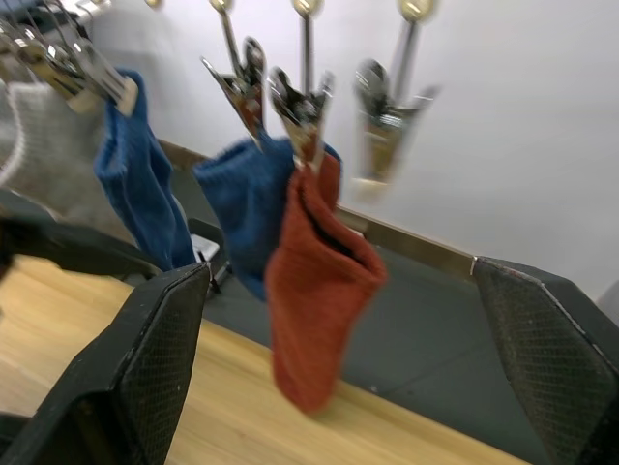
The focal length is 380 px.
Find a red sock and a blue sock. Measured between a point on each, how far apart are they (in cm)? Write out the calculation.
Red sock: at (325, 271), depth ≈ 21.5 cm
Blue sock: at (132, 165), depth ≈ 23.2 cm
Gap across the image ≈ 13.5 cm
Depth gap = 23.2 - 21.5 = 1.7 cm
Straight-line distance = sqrt(gap across the image^2 + depth gap^2) = sqrt(13.5^2 + 1.7^2) = 13.6 cm
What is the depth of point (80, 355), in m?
0.065
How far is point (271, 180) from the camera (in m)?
0.218
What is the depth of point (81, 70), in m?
0.202
